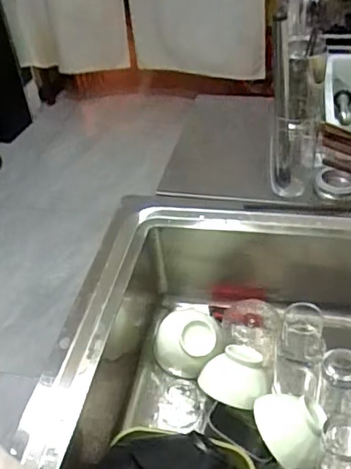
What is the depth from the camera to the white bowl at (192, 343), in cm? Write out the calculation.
Edges: (188, 307), (188, 379)
Actual span across the line of sight ≈ 11.7 cm
Apparent span = 379 - 307 = 72 px
Focal length ≈ 530 px
Depth = focal length · actual span / apparent span = 530 · 11.7 / 72 = 86.1 cm
